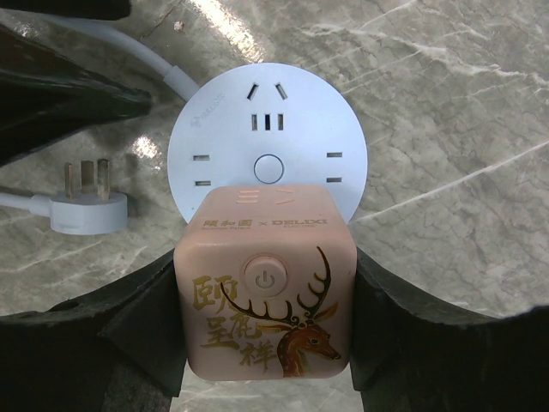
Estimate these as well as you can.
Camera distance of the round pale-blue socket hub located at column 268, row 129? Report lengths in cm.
about 16.4 centimetres

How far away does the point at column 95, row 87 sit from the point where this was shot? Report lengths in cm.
about 12.0 centimetres

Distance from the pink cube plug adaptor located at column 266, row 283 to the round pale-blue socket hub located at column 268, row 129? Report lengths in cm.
about 8.6 centimetres

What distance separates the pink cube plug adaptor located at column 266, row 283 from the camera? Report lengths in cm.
about 10.2 centimetres

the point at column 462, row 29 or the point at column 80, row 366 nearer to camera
the point at column 80, row 366

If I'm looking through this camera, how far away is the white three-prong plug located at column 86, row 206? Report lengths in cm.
about 16.2 centimetres

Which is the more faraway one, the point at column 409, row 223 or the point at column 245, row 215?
the point at column 409, row 223

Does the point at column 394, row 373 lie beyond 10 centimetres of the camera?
no

